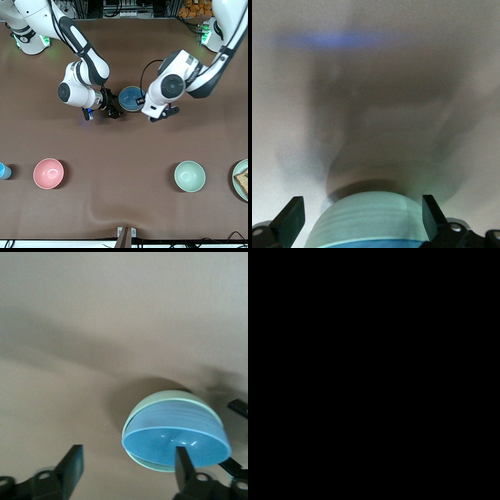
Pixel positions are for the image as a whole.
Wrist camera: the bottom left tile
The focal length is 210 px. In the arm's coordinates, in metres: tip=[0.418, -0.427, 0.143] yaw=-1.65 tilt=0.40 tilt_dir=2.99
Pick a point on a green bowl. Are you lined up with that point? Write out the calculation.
Green bowl: at (164, 395)
Where the gripper would land: (137, 377)
Offset right in the image: about 0.037 m
Offset up in the image: about -0.011 m
Image right, in the arm's axes = (cos(yaw), sin(yaw)) = (cos(-1.65), sin(-1.65)) = (-0.079, -0.997)
Image up, in the arm's axes = (-sin(yaw), cos(yaw)) = (0.997, -0.079)
Move = offset right * image right + offset up * image up = 0.037 * (-0.079, -0.997) + (-0.011) * (0.997, -0.079) = (-0.014, -0.036) m
Target = tip + move = (0.418, -0.427) + (-0.014, -0.036) = (0.404, -0.463) m
Length of the move = sqrt((-0.014)^2 + (-0.036)^2) = 0.039 m
Lined up (within 0.02 m)? 0.039 >= 0.02, so no
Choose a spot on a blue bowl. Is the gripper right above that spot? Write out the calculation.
Blue bowl: at (175, 442)
Where the gripper would land: (137, 377)
Offset right in the image: about 0.057 m
Offset up in the image: about -0.100 m
Image right, in the arm's axes = (cos(yaw), sin(yaw)) = (cos(-1.65), sin(-1.65)) = (-0.079, -0.997)
Image up, in the arm's axes = (-sin(yaw), cos(yaw)) = (0.997, -0.079)
Move = offset right * image right + offset up * image up = 0.057 * (-0.079, -0.997) + (-0.100) * (0.997, -0.079) = (-0.104, -0.049) m
Target = tip + move = (0.418, -0.427) + (-0.104, -0.049) = (0.314, -0.476) m
Length of the move = sqrt((-0.104)^2 + (-0.049)^2) = 0.115 m
Lined up (within 0.02 m)? 0.115 >= 0.02, so no
